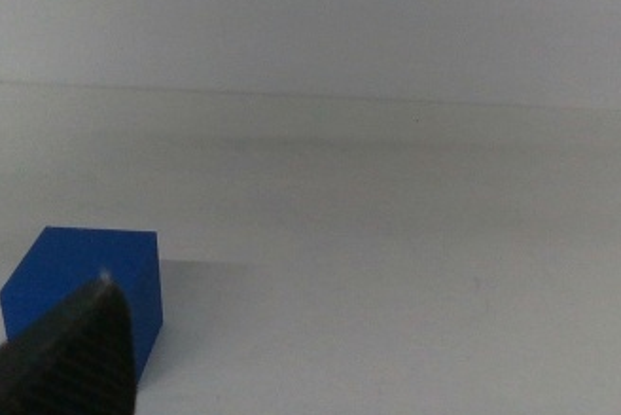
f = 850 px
What advance is still needed to bring the fingertips level with the blue cube? A rough figure will do. Reply in plain English.
Answer: About 23 cm along the axis.
Please report the left/right offset of the blue cube from the gripper. A rough figure will do. Reply in plain English.
Answer: 12 cm left, roughly.
